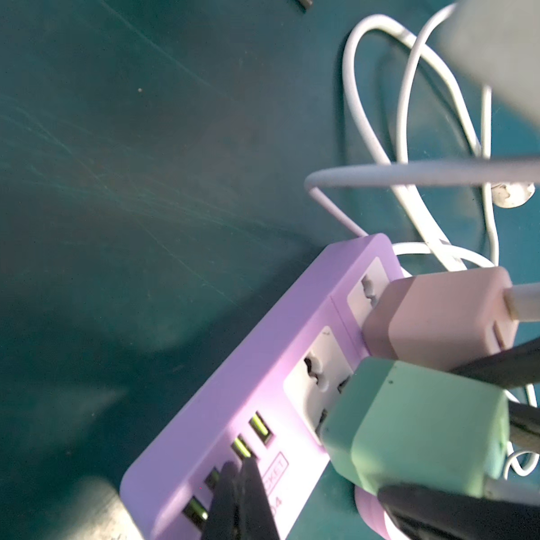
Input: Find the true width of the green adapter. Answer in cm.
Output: 3.7 centimetres
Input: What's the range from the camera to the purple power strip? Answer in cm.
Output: 10.6 centimetres
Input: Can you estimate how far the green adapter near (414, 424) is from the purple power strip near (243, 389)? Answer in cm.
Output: 5.7 centimetres
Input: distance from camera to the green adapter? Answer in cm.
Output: 9.9 centimetres
